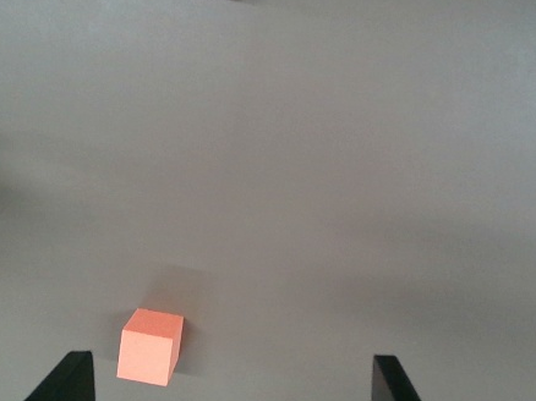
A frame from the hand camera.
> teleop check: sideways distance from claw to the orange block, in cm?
Left by 12.2cm
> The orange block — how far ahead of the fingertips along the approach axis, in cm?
37.5cm
